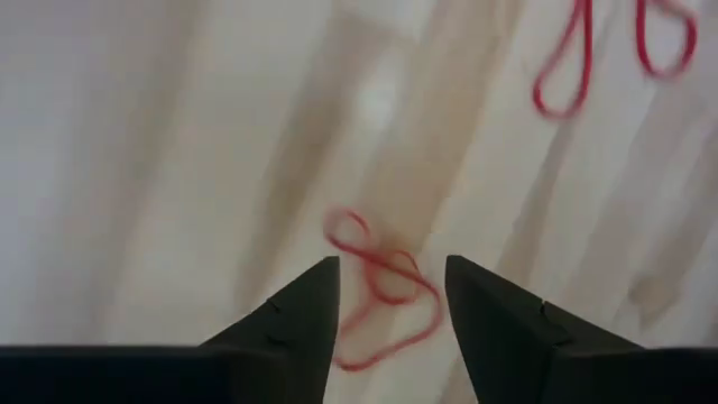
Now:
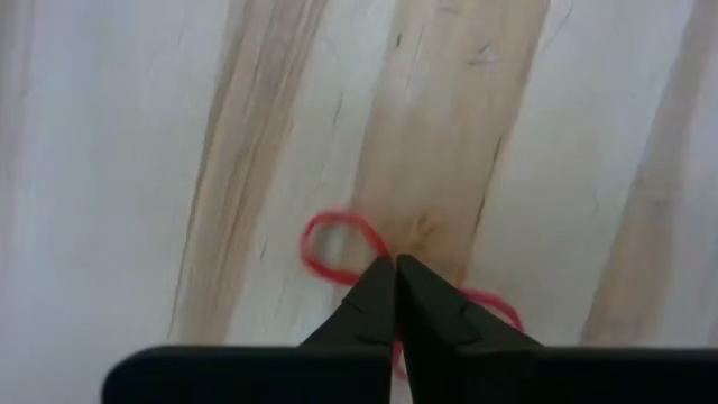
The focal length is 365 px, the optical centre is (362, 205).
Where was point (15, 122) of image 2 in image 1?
[168, 162]
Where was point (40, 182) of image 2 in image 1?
[176, 197]
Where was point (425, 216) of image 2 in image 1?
[399, 240]
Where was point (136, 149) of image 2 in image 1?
[236, 185]
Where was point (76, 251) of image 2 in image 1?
[190, 240]
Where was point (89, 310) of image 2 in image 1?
[191, 276]
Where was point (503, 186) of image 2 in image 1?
[445, 228]
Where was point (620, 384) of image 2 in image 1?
on the gripper
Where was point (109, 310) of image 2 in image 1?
[204, 277]
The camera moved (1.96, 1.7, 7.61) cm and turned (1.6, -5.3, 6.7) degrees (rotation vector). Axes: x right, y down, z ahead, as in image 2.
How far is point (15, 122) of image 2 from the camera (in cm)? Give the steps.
In image 1: (168, 162)
Lens distortion: small
With the camera's turn undone = (168, 162) rotated by (-1.6, 5.3, -6.7) degrees = (207, 194)
Shift in x = 207 - 15 = 192 px
Pixels from centre = 207 - 362 = -155 px
Depth = (focal length * move right - pixels from centre * move ahead) / shift = (365 * 1.96 - (-155) * 7.61) / 192 = (715.4 - (-1179.55)) / 192 = 1894.95 / 192 = 9.9 cm
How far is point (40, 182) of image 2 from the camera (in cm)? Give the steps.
In image 1: (176, 197)
Lens distortion: small
With the camera's turn undone = (176, 197) rotated by (-1.6, 5.3, -6.7) degrees = (217, 226)
Shift in x = 217 - 40 = 177 px
Pixels from centre = 217 - 362 = -145 px
Depth = (focal length * move right - pixels from centre * move ahead) / shift = (365 * 1.96 - (-145) * 7.61) / 177 = (715.4 - (-1103.45)) / 177 = 1818.85 / 177 = 10.3 cm
